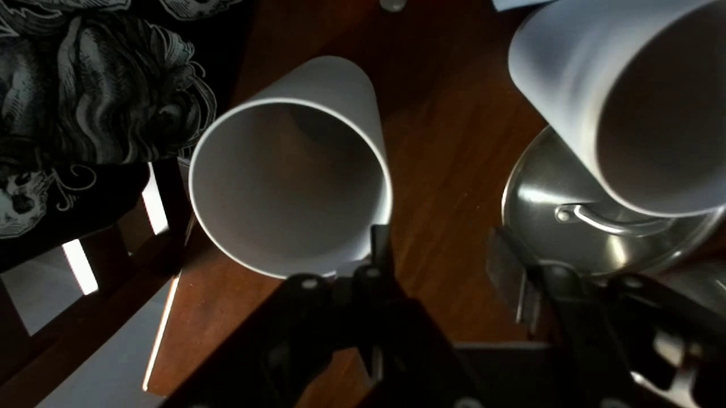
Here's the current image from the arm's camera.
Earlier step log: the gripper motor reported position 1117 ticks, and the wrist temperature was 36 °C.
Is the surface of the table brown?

Yes

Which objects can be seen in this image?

Two white cups, metal lids, a wooden table, black patterned fabric and a black gripper

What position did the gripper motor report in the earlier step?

1117 ticks

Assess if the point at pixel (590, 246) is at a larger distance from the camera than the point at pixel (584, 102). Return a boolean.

True

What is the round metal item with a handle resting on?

The wooden table

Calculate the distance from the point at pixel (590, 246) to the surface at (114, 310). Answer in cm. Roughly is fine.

43

